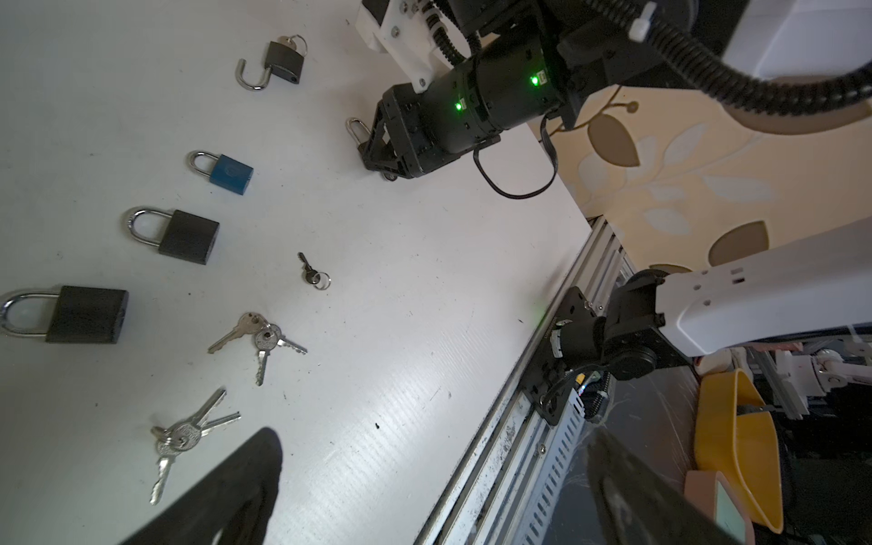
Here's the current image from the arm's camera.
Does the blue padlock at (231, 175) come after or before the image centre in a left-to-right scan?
before
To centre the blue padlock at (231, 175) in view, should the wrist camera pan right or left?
left
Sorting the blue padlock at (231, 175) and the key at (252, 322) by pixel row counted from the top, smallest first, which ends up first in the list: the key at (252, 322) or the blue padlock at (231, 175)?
the blue padlock
